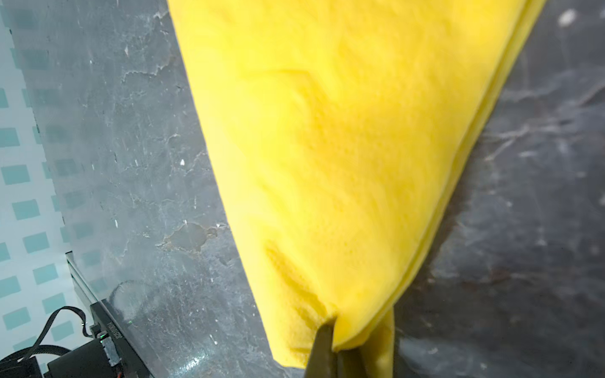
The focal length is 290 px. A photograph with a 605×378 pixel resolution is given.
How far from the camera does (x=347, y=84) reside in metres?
0.06

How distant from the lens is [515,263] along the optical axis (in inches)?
2.21

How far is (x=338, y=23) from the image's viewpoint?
6.2 centimetres

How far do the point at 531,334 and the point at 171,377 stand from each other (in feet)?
0.98

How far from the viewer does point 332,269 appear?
0.09m

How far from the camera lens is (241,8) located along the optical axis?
77 millimetres

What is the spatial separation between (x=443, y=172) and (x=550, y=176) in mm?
20

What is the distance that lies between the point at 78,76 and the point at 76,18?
0.05m

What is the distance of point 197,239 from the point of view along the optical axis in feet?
0.55

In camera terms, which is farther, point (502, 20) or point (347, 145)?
point (347, 145)

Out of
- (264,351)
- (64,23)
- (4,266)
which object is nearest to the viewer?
(264,351)

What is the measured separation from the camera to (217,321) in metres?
0.17

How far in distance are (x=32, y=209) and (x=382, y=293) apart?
722 mm

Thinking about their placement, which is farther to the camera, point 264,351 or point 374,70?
point 264,351

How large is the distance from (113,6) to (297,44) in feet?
0.55

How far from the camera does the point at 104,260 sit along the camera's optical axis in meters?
0.37

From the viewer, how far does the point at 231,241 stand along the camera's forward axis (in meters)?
0.14

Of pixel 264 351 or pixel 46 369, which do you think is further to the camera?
pixel 46 369

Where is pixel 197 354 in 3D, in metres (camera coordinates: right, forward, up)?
(-0.072, 0.212, -0.108)

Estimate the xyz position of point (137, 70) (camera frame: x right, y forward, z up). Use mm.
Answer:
(-93, 175, 64)

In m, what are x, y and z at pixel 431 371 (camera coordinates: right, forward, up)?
(0.037, 0.077, -0.048)

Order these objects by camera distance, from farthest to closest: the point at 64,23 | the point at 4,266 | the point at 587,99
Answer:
1. the point at 4,266
2. the point at 64,23
3. the point at 587,99

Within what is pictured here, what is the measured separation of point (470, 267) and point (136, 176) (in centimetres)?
22.1
